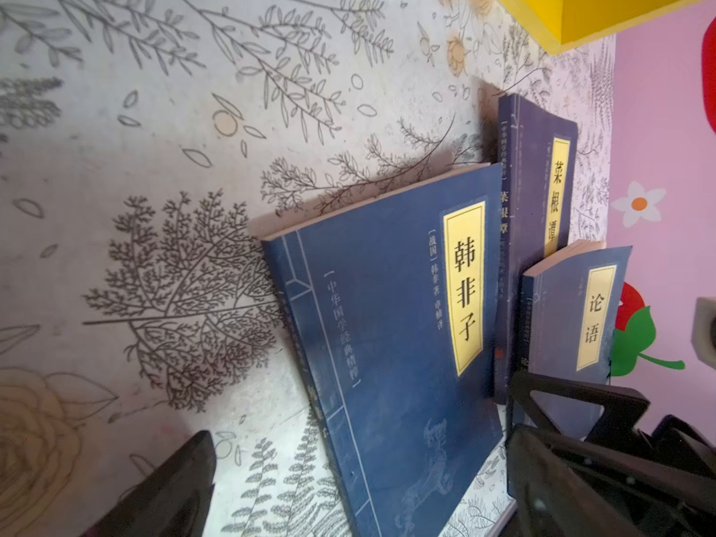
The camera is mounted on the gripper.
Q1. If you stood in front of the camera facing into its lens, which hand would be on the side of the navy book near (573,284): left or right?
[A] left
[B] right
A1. A

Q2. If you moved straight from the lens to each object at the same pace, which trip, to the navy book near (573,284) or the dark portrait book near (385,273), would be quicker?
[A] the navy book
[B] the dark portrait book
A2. B

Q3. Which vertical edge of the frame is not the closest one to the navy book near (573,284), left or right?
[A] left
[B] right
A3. A

